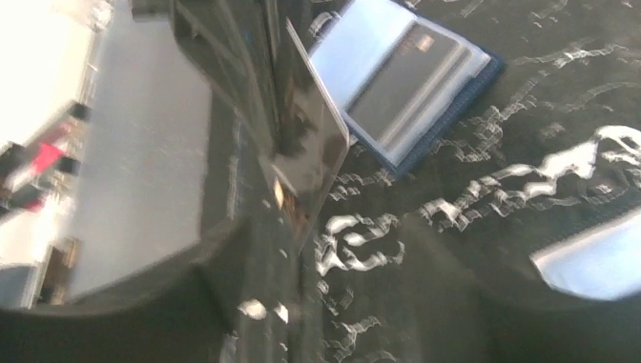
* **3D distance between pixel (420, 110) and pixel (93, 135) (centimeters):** 63.6
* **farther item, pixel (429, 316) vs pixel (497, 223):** pixel (497, 223)
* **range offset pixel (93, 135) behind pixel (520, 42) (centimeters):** 45.6
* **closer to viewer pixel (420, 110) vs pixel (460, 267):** pixel (460, 267)
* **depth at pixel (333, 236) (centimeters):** 31.3
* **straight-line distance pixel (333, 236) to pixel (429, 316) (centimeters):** 19.0
